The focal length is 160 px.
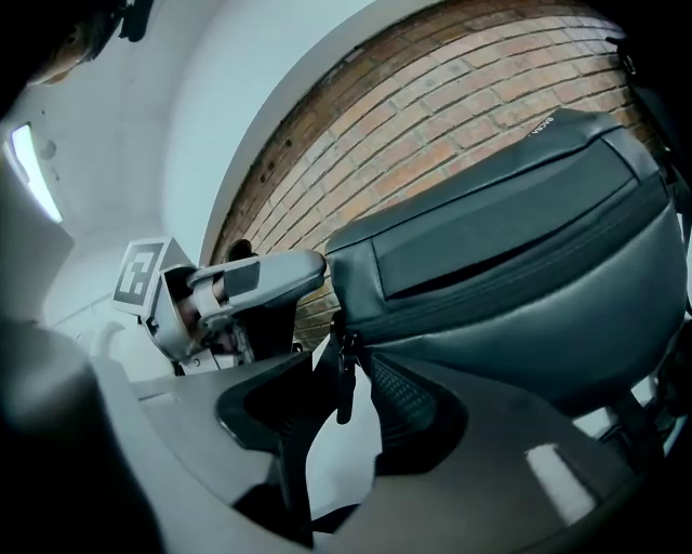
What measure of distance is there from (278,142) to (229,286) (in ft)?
2.132

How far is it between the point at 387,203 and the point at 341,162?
0.612 ft

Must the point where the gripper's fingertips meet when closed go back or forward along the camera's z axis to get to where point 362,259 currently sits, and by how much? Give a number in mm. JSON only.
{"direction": "forward", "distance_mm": 20}

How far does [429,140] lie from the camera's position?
0.983ft

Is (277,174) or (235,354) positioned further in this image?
(277,174)

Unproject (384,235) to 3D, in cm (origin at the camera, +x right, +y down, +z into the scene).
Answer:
(3.0, -3.0, 12.4)

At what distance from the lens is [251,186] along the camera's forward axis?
622mm

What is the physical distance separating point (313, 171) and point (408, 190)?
1.006 feet

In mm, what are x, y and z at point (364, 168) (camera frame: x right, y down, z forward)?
(51, -288, 398)

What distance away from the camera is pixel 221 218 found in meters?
0.708

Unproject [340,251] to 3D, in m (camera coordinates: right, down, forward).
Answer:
(-0.005, -0.019, 0.138)

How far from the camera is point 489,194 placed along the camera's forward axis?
73 mm

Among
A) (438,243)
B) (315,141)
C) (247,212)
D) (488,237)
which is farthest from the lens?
(247,212)

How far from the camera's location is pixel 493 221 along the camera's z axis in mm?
69

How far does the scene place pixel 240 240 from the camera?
1.627ft

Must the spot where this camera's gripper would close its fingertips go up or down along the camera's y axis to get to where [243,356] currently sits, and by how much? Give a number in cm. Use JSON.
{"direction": "down", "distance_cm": 2.3}

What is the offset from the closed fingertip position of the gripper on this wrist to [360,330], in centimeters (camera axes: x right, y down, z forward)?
(1.8, -1.0, 1.1)

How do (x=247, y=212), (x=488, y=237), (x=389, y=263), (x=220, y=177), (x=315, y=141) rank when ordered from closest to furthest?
(x=488, y=237)
(x=389, y=263)
(x=315, y=141)
(x=220, y=177)
(x=247, y=212)

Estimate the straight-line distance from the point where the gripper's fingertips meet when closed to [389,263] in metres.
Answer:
0.073

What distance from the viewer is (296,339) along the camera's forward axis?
89.3cm

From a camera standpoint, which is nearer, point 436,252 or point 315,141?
point 436,252

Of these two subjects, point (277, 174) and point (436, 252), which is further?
point (277, 174)

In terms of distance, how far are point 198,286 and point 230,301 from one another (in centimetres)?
3.1

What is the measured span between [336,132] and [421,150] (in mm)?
249

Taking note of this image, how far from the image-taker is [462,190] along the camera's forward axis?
86 mm

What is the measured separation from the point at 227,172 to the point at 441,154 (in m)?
0.705

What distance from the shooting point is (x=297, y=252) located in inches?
4.79
